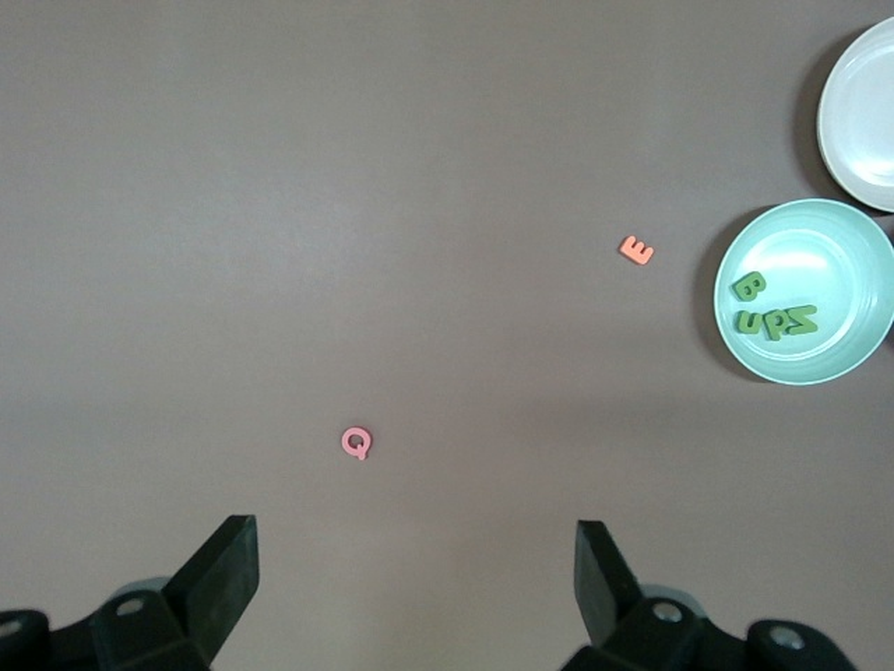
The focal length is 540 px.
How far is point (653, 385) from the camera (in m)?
0.615
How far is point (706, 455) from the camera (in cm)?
62.5
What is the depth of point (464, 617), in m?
0.651
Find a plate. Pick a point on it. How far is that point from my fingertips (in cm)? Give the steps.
Where the fingertips would meet: at (417, 546), depth: about 16.4 cm
Plate: at (815, 252), depth: about 58.9 cm
Ahead = object depth - fingertip depth = 58.9 - 16.4 = 42.5 cm
Right of the fingertips: about 40.9 cm
Down from the fingertips: about -16.0 cm
Distance = sqrt(ahead^2 + right^2 + down^2) = sqrt(42.5^2 + 40.9^2 + (-16.0)^2) = 61.1 cm
